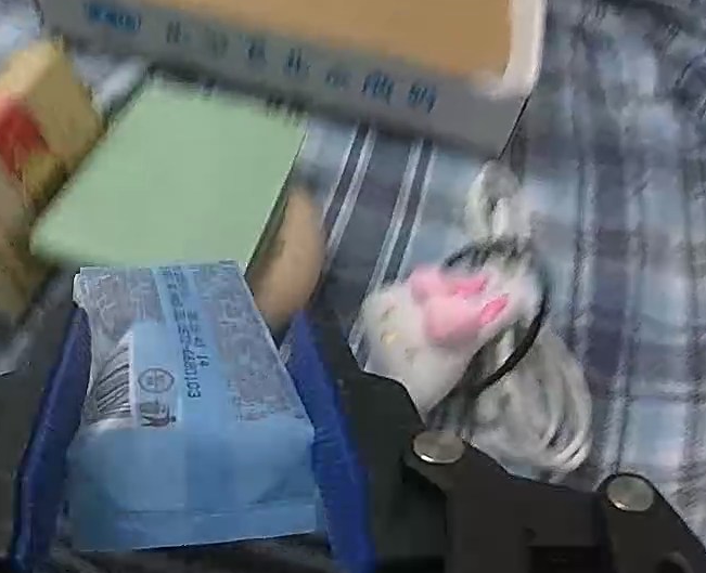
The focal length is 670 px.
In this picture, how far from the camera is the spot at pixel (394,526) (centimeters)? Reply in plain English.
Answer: Somewhere near 7.4 cm.
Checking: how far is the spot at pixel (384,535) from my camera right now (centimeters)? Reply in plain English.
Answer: It's 7.2 cm away.
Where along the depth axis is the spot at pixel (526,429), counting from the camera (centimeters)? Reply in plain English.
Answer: It's about 21.4 cm away.
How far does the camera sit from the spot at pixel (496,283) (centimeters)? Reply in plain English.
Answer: Approximately 22.4 cm.
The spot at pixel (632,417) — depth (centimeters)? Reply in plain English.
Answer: It's about 23.0 cm away.
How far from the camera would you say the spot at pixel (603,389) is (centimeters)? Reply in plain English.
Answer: Its depth is about 23.4 cm.
